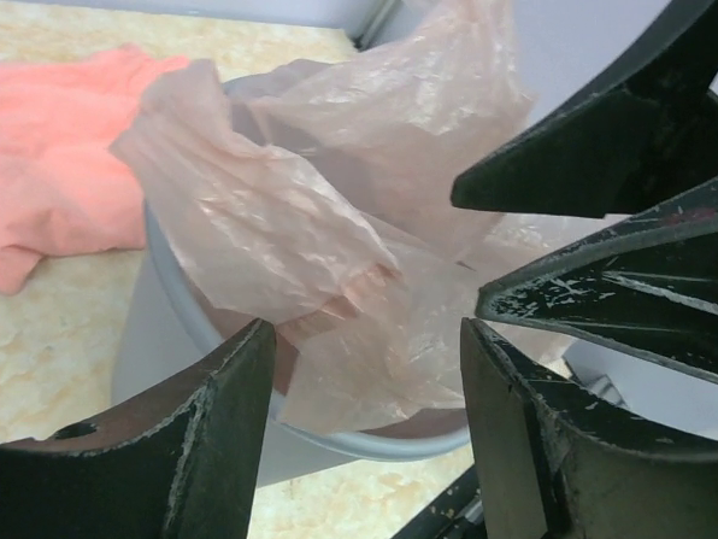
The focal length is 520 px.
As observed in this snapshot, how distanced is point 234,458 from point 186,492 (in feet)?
0.090

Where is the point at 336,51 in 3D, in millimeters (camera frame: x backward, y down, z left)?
(-889, -374, 38)

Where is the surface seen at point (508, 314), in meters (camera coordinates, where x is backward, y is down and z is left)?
(-0.155, 0.013, -0.045)

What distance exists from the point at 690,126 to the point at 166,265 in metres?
0.212

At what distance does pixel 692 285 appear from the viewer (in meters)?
0.141

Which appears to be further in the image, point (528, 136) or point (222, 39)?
point (222, 39)

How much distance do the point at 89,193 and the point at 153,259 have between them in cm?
31.7

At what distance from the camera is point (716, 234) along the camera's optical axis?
131mm

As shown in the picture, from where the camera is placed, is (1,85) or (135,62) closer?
(1,85)

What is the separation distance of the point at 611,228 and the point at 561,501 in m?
0.088

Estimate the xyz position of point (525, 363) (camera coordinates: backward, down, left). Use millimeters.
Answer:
(-114, 21, -37)

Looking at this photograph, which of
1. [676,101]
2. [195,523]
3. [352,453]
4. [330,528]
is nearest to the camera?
[195,523]

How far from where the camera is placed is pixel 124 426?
0.249 ft

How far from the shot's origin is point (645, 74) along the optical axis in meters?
0.164

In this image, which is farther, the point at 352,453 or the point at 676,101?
the point at 352,453

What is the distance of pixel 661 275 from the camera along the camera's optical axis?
14.1cm

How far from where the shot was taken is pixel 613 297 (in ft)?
0.485

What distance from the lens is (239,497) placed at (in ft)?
0.365

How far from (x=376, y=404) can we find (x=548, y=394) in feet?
0.381

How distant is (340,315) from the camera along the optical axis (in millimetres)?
195

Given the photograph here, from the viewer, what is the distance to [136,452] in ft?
0.207

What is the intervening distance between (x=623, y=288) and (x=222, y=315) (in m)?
0.157

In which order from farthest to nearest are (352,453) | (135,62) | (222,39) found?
(222,39)
(135,62)
(352,453)
